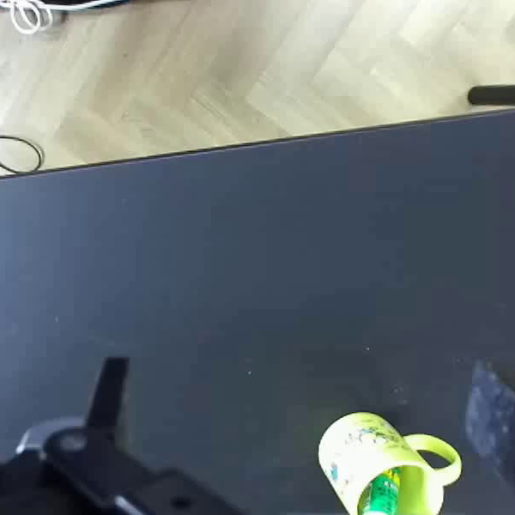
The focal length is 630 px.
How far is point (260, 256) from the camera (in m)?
0.577
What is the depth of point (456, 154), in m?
0.575
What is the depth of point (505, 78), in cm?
135.4
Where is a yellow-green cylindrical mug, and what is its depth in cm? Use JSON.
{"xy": [365, 447], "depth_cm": 59.2}
